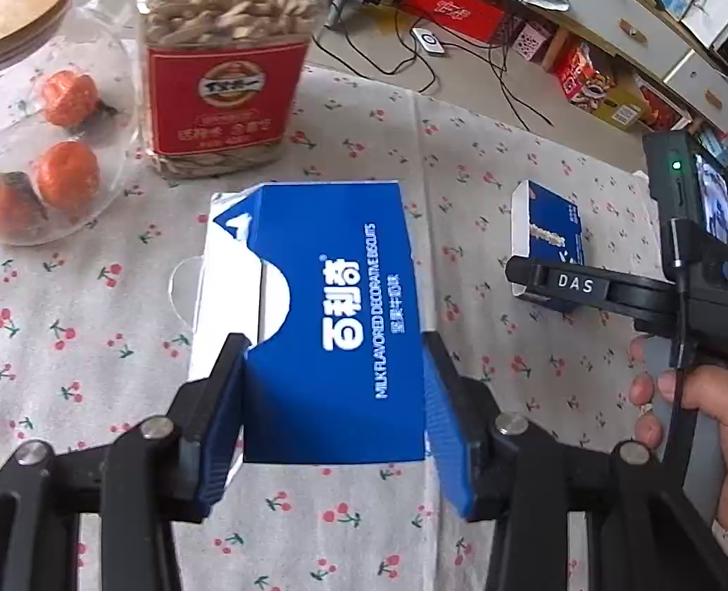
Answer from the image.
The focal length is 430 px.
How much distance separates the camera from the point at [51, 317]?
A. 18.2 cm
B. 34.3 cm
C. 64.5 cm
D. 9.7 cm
A. 18.2 cm
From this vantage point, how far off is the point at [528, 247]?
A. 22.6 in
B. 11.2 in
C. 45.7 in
B. 11.2 in
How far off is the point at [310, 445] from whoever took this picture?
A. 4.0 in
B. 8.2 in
A. 4.0 in
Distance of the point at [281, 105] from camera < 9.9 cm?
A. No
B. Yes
A. No
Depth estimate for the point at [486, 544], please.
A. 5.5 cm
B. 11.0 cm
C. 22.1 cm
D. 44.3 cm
C. 22.1 cm
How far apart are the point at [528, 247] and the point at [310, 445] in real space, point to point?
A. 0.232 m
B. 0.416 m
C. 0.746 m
A. 0.232 m
